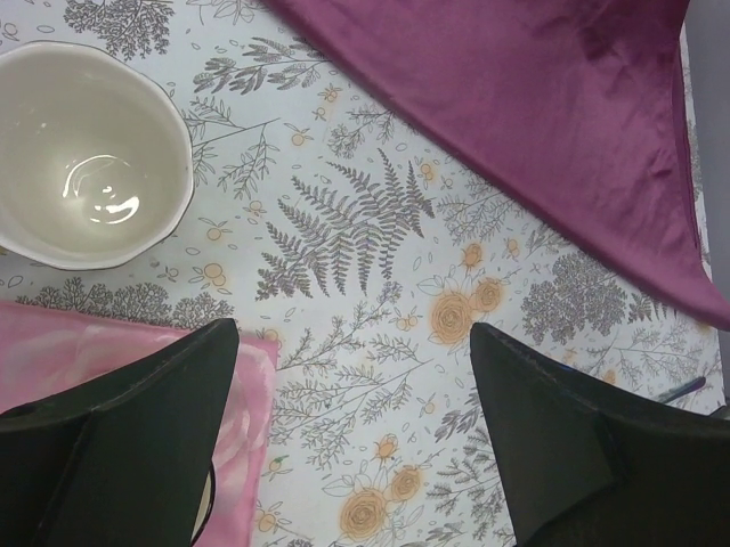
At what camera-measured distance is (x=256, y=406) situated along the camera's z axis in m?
0.29

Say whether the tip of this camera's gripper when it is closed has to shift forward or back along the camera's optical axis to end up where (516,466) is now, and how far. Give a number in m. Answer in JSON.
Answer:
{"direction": "back", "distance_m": 0.042}

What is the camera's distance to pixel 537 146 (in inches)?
15.84

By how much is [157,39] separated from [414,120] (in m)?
0.19

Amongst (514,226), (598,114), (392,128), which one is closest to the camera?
(392,128)

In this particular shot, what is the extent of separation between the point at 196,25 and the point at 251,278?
16.6 cm

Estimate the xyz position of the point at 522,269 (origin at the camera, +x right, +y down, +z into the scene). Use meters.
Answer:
(0.151, -0.007, 0.405)

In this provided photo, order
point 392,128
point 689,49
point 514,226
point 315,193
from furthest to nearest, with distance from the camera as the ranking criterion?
point 689,49 > point 514,226 > point 392,128 > point 315,193

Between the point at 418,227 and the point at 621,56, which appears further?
the point at 621,56

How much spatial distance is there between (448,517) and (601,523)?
1.180ft

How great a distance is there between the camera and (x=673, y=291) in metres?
0.49

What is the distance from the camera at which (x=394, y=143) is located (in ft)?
1.13

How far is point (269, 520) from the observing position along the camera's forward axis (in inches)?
12.60

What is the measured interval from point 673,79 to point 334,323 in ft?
1.50

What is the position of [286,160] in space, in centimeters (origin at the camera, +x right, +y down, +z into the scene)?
(-4.8, -8.2, 31.1)

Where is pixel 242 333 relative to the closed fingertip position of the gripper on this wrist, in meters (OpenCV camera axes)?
(-0.076, 0.020, 0.156)

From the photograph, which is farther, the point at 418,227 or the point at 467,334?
the point at 467,334

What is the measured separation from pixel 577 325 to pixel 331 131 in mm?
304

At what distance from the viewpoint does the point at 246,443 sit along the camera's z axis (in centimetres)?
28.9

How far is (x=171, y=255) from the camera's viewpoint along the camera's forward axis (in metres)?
0.28

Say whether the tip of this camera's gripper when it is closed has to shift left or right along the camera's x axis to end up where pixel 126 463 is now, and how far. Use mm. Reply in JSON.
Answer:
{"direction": "left", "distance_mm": 40}

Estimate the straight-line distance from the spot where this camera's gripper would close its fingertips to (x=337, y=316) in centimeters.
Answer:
18.4

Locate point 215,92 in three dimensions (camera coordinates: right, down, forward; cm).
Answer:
(-9.2, -12.1, 29.0)

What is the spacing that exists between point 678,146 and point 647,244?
0.12m

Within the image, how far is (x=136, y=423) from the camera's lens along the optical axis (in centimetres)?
8.3

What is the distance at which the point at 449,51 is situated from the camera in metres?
0.36

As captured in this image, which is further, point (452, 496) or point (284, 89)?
point (452, 496)
